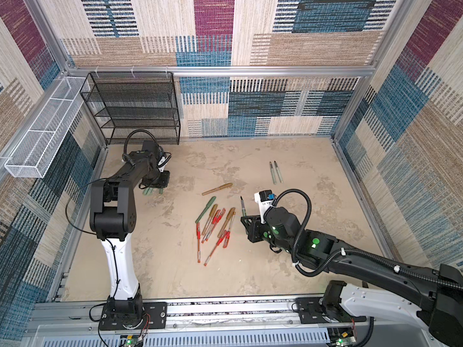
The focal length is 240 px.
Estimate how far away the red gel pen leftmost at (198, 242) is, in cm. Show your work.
Opposite edges: (198, 222), (198, 262)
Physical size ≈ 14.5 cm
Apparent size = 262 - 222 = 40 px
Distance = focal length * physical size / apparent size = 240 * 14.5 / 40 = 87.0 cm
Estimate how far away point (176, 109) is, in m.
1.071
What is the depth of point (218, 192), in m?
1.029
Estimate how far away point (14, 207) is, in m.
0.707
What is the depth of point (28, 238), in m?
0.759
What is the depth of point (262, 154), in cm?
116.1
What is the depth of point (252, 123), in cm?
120.5
